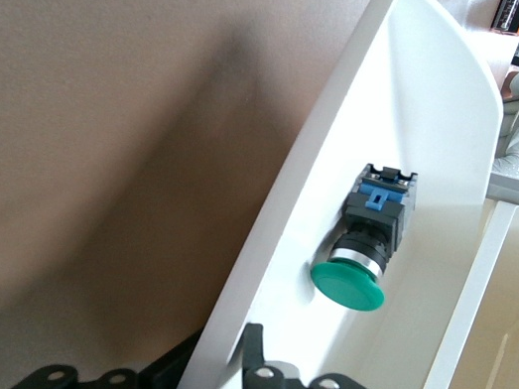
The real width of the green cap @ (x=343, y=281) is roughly 39 mm.
